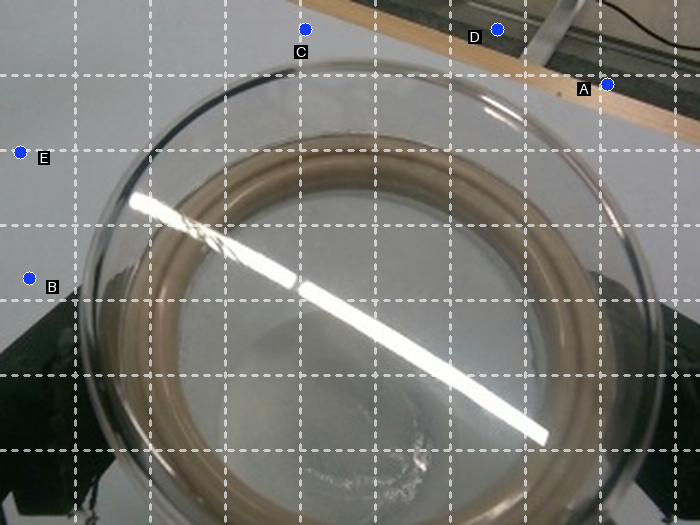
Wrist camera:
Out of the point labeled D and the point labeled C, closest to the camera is the point labeled C.
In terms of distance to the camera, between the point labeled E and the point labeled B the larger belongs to the point labeled E.
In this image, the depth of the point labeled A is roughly 130.7 centimeters.
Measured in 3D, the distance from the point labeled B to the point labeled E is 7.6 centimeters.
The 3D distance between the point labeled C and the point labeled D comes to 130.7 centimeters.
